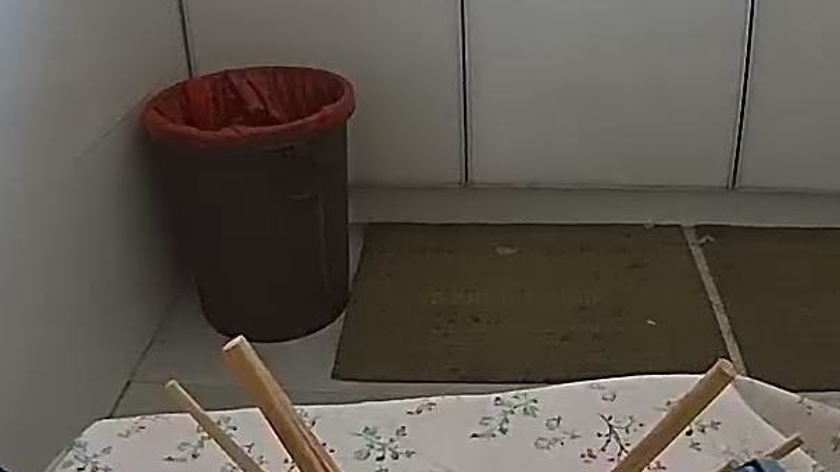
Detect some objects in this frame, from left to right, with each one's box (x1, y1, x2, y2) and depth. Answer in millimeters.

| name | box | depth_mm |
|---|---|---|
| brown trash can | [142, 67, 354, 342] | 955 |
| green floor mat | [333, 224, 723, 386] | 1148 |

